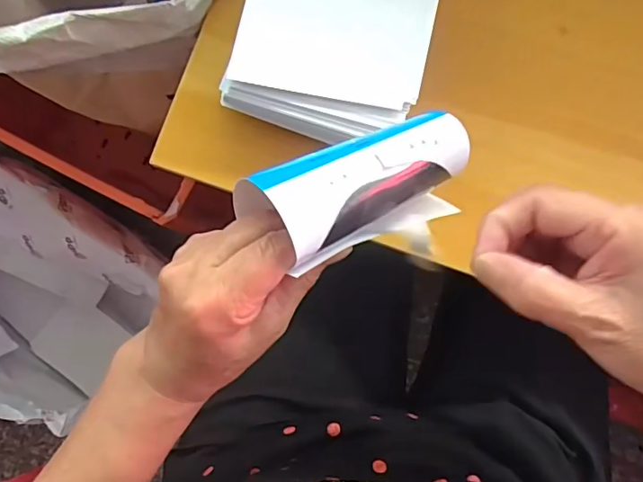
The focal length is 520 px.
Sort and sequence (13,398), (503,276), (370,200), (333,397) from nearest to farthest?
(503,276) → (370,200) → (333,397) → (13,398)

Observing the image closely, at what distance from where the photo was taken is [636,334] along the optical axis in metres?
0.20

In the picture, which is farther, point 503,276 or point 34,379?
point 34,379

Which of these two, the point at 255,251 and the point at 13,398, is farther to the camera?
the point at 13,398

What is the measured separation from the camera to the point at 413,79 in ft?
1.13

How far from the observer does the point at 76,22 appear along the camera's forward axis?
1.283 ft

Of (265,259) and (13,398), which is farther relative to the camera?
(13,398)

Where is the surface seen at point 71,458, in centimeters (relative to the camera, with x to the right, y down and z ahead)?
(-13.6, 11.8, 28.0)

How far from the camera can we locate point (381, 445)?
36.3cm

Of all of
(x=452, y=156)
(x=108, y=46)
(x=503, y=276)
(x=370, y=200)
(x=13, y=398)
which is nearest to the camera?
(x=503, y=276)

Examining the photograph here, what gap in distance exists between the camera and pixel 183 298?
22.4 cm

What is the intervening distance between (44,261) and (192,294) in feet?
2.31

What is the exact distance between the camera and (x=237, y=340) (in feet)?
0.81

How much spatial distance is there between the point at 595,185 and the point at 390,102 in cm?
18.5

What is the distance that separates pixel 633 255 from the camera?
0.20 m

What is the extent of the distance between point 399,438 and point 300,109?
0.24 m

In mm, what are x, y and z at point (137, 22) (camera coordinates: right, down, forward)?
(-137, -163, 383)

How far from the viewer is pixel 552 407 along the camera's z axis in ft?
1.35

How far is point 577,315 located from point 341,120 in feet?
0.68

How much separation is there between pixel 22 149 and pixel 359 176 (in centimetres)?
61.7

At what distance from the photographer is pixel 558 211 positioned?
210 millimetres

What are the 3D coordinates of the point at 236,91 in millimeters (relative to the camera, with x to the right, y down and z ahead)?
(-58, -103, 356)

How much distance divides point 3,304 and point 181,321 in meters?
0.78
